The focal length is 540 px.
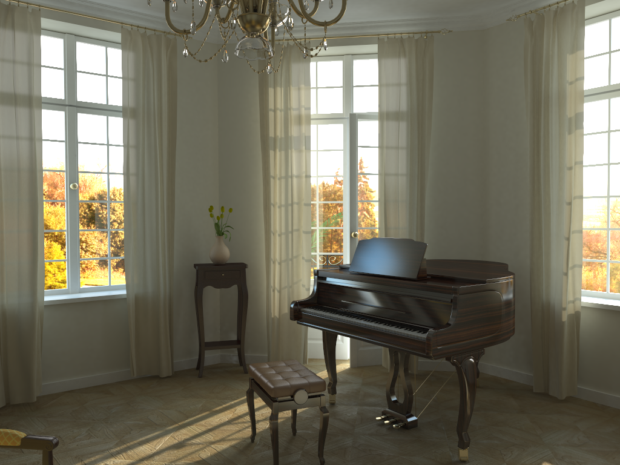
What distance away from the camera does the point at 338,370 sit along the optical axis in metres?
5.59

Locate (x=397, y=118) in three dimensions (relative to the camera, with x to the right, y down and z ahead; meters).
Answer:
(0.88, -1.14, 5.39)

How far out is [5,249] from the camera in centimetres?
457

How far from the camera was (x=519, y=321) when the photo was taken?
5.18 metres

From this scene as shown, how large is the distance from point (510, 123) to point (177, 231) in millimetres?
3519

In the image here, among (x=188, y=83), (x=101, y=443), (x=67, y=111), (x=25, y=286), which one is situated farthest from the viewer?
(x=188, y=83)

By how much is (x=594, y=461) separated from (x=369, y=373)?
2.36 metres

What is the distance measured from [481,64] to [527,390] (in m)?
3.21

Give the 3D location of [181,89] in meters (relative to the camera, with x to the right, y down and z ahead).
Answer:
(-1.34, -1.50, 5.61)

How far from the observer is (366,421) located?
4.19 metres

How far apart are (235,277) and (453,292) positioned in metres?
2.66

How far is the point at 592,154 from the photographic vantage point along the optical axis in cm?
491

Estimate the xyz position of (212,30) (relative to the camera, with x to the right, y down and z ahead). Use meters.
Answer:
(-1.04, -2.14, 5.70)

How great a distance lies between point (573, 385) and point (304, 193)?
3.04 meters

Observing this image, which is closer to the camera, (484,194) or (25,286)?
(25,286)

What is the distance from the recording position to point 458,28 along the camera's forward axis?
5.45 m

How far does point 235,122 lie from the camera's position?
5842 mm

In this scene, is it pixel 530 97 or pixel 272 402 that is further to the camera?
pixel 530 97

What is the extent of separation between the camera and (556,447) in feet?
12.1

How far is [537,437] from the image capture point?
388 cm

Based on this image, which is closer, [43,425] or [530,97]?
[43,425]

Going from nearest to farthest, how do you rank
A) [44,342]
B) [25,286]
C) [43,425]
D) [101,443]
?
[101,443], [43,425], [25,286], [44,342]

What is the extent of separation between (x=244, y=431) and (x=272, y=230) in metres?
2.21
